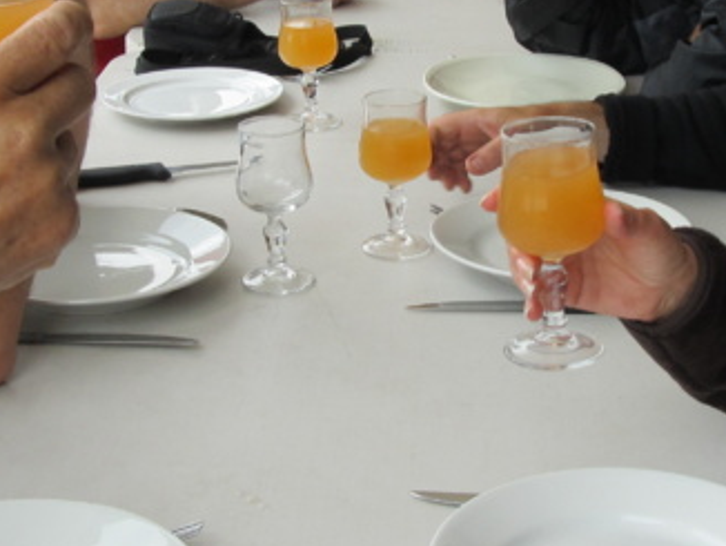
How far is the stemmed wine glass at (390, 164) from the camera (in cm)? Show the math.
Opposite edges: (395, 89), (395, 261)
Actual size parallel to the image plane: about 22.4 cm
Size in pixels = 261 - 89 = 172 px
Focal length: about 1590 px
Distance = focal length * actual size / size in pixels = 1590 * 22.4 / 172 = 207.1 cm
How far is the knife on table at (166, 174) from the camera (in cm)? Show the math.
Opposite edges: (77, 180), (234, 166)
Actual size parallel to the image plane: about 23.6 cm
Size in pixels = sqrt((234 - 77)^2 + (180 - 166)^2) = 158 px
Distance = focal length * actual size / size in pixels = 1590 * 23.6 / 158 = 237.5 cm
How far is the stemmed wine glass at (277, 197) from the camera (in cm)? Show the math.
Opposite edges: (272, 115), (275, 296)
Actual size parallel to the image plane: about 22.9 cm
Size in pixels = sqrt((275 - 272)^2 + (296 - 115)^2) = 181 px
Distance = focal length * actual size / size in pixels = 1590 * 22.9 / 181 = 201.2 cm
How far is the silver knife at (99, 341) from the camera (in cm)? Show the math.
Opposite edges: (20, 336), (200, 344)
Actual size parallel to the image plane: about 21.1 cm
Size in pixels = sqrt((200 - 20)^2 + (344 - 336)^2) = 180 px
Distance = focal length * actual size / size in pixels = 1590 * 21.1 / 180 = 186.4 cm
